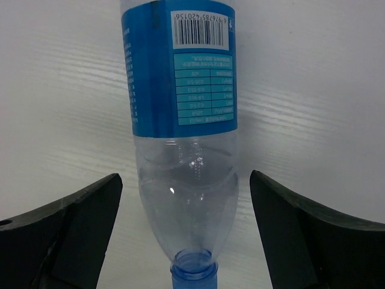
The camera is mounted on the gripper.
Question: Range to the bottle seen at column 180, row 120? Measure in centimetres. Number only.
Answer: 11

Question: For this frame, decide whether the end effector is aligned with the bottle seen at column 180, row 120 to within 2 centimeters. True or false?
Answer: False

